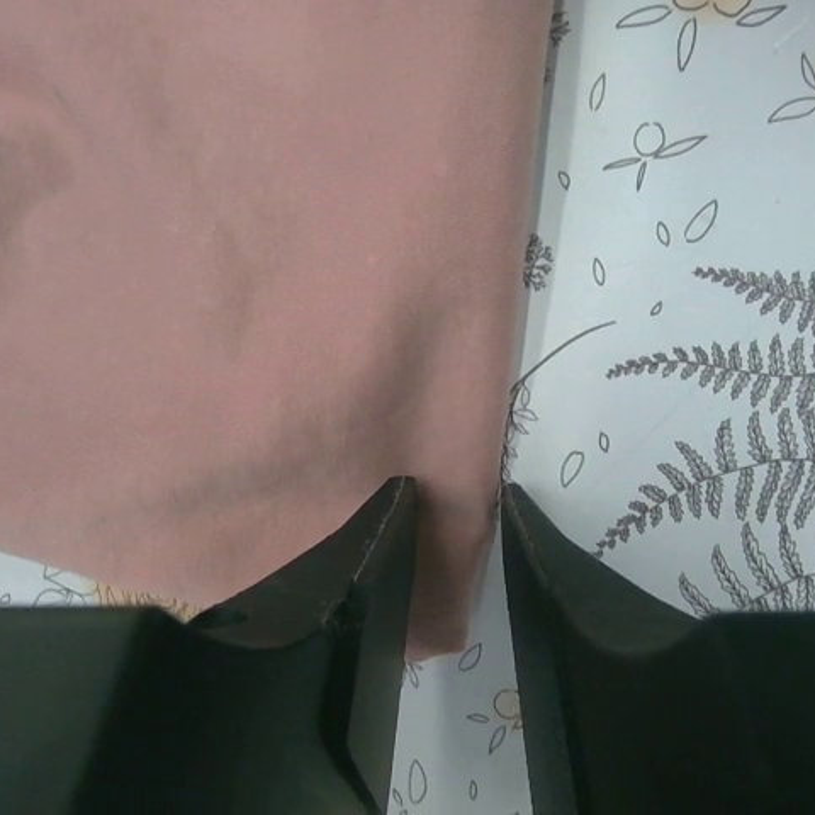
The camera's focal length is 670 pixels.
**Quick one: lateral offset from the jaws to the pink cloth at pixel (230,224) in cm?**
left: 5.2

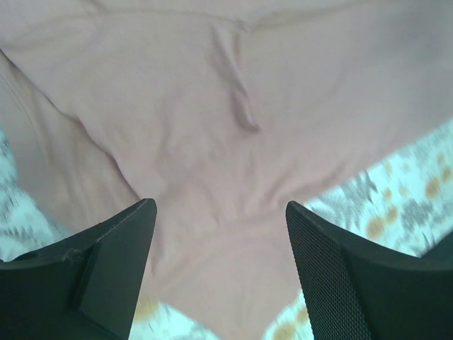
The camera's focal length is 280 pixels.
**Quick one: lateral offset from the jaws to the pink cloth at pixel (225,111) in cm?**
right: 0.5

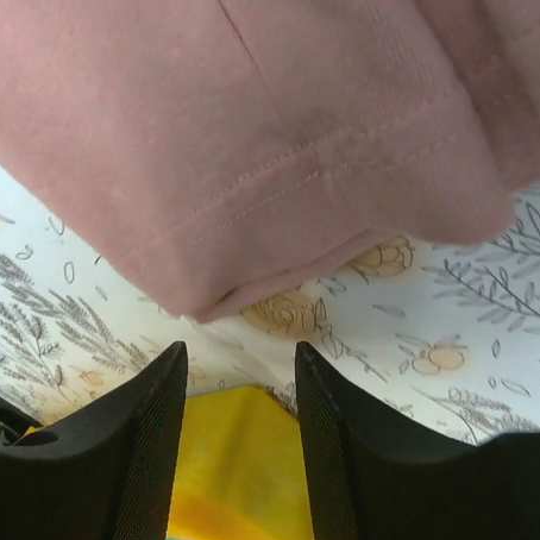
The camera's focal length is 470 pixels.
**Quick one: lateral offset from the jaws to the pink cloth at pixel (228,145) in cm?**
left: 0.2

